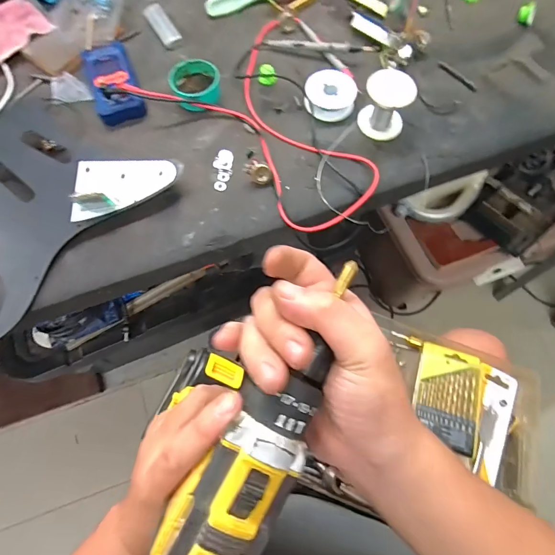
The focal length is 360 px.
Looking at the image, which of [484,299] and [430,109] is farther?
[484,299]

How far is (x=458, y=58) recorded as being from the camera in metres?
0.486

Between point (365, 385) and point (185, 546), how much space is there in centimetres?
12.7

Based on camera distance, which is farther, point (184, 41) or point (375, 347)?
point (184, 41)

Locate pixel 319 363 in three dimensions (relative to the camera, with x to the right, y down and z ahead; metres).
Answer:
(0.026, 0.052, 0.216)

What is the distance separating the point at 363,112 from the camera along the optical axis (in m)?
0.457

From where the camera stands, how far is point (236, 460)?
19.7cm

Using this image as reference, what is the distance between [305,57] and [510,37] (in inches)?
11.51

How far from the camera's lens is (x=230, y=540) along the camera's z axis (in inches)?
7.54

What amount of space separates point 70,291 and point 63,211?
0.292 ft

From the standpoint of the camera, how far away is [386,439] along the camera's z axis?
0.209m

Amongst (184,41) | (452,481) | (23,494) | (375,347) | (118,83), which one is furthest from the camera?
(23,494)

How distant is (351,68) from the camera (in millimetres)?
478

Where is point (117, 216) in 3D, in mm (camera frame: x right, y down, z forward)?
(-182, -69, 408)

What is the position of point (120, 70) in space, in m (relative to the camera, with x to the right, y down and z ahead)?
(-0.201, -0.265, 0.458)

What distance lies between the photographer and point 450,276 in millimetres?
788

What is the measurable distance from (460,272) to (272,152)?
0.561 meters

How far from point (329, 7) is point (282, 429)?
59.1 cm

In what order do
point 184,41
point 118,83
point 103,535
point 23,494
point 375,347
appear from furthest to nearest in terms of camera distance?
point 23,494
point 184,41
point 118,83
point 103,535
point 375,347

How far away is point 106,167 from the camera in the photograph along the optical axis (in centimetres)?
40.6

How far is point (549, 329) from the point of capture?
3.648ft

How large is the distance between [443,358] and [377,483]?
0.976 ft

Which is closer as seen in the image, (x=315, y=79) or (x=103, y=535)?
(x=103, y=535)
